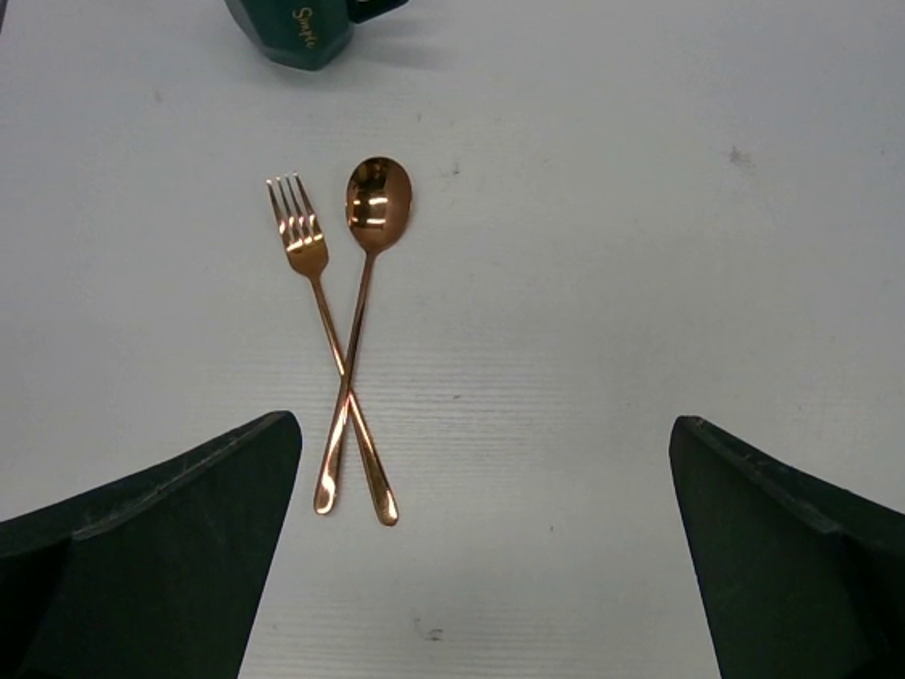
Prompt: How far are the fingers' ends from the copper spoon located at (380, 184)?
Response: approximately 25.3 centimeters

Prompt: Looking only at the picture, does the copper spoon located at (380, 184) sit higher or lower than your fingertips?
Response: higher

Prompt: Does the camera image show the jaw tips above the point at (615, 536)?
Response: yes

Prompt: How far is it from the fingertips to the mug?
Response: approximately 30.2 centimeters

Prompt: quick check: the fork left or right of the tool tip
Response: left

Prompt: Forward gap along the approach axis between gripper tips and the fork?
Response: approximately 20.7 centimeters

